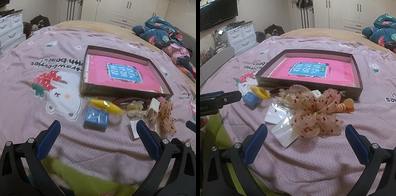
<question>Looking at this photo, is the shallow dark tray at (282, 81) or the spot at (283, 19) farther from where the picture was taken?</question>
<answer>the spot at (283, 19)</answer>
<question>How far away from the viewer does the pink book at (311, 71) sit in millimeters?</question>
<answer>about 317 mm</answer>
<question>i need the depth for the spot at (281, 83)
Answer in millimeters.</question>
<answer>about 253 mm</answer>
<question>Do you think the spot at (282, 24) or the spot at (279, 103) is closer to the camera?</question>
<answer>the spot at (279, 103)</answer>
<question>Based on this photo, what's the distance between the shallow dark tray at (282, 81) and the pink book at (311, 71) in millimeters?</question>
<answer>about 123 mm</answer>
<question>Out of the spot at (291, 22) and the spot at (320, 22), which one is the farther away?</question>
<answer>the spot at (291, 22)</answer>
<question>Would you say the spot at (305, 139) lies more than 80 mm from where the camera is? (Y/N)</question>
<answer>Y</answer>
